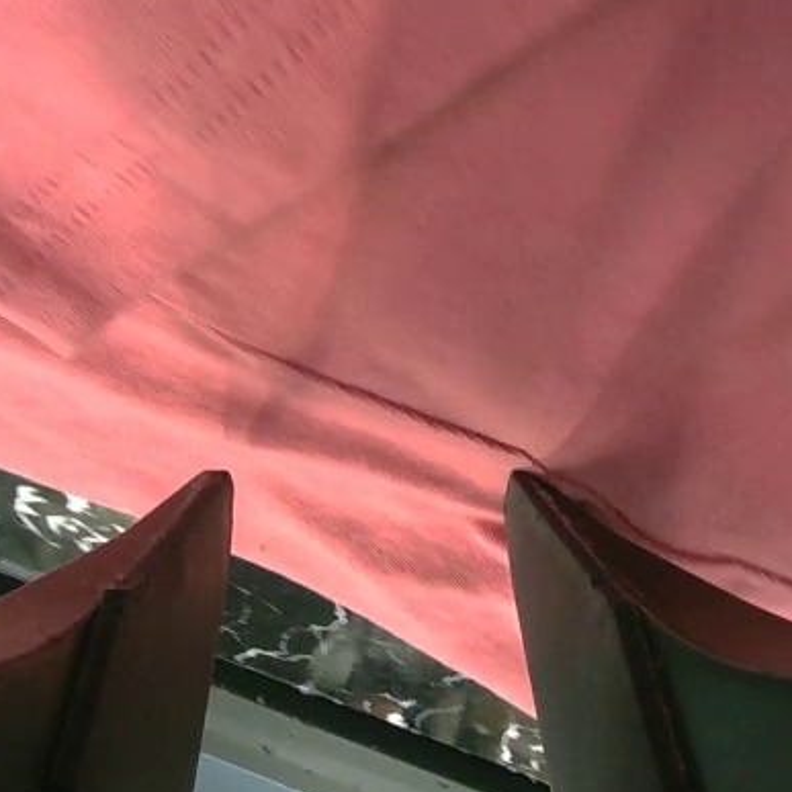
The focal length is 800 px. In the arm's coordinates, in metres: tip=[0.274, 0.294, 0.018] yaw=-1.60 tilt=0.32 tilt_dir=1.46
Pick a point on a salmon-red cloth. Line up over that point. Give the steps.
Salmon-red cloth: pixel (371, 201)
Going straight down, the gripper lands at: (371, 477)
Offset right in the picture ≈ 0.000 m
Offset up in the picture ≈ 0.060 m
Picture right, in the arm's axes = (cos(yaw), sin(yaw)) = (cos(-1.60), sin(-1.60)) = (-0.029, -1.000)
Picture up, in the arm's axes = (-sin(yaw), cos(yaw)) = (1.000, -0.029)
Move = offset right * picture right + offset up * picture up = 0.000 * (-0.029, -1.000) + 0.060 * (1.000, -0.029) = (0.060, -0.002) m
Target = tip + move = (0.274, 0.294) + (0.060, -0.002) = (0.334, 0.292) m
Distance to move = sqrt(0.060^2 + (-0.002)^2) = 0.060 m
Lined up before the move (within 0.02 m)? 0.060 >= 0.02, so no
